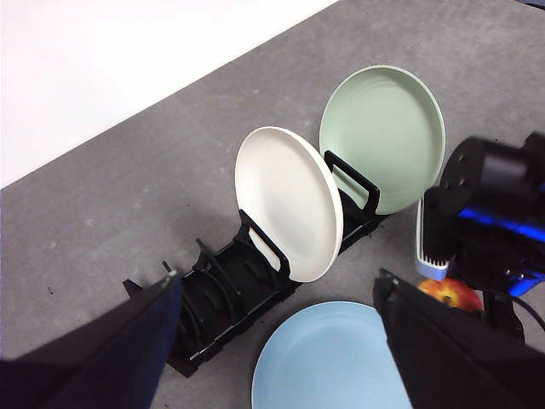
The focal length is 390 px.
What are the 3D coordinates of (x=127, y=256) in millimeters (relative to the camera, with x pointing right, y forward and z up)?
(-235, 602, -79)

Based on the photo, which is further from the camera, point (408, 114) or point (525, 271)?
point (408, 114)

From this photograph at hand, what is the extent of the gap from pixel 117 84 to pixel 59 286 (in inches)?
15.47

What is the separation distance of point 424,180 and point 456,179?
0.193 metres

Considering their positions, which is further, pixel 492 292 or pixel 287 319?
pixel 287 319

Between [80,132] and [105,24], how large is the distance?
21.3cm

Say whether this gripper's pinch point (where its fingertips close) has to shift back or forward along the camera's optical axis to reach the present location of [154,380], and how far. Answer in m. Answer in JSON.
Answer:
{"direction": "back", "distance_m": 0.024}

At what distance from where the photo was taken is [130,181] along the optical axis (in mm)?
697

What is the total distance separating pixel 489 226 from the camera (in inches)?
12.12

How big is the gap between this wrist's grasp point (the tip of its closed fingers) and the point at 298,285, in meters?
0.406

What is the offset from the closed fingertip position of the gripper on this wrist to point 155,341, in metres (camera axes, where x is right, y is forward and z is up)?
(-0.034, -0.026, -0.011)

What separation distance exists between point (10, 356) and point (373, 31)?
89.5cm

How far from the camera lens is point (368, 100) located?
552 mm

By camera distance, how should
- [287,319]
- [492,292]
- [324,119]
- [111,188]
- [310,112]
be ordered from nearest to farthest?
[492,292]
[287,319]
[324,119]
[111,188]
[310,112]

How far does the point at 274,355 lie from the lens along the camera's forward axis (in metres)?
0.469

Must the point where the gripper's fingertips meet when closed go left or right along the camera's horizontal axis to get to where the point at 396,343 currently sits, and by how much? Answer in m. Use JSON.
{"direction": "right", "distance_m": 0.035}

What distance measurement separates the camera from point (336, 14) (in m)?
0.932

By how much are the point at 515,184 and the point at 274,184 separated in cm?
29.6

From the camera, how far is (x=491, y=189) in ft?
0.926

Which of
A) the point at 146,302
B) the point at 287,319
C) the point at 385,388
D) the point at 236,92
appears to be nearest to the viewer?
the point at 146,302

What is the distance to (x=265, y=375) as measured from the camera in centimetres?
45.7

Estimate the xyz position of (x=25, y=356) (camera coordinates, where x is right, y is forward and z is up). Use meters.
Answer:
(-0.049, 0.075, -0.029)

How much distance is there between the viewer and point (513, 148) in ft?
0.954

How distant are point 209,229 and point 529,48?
0.712m

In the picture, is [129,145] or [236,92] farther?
[236,92]

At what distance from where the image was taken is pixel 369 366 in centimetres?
45.6

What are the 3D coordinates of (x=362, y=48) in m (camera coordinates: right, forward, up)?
(0.179, 0.835, 0.336)
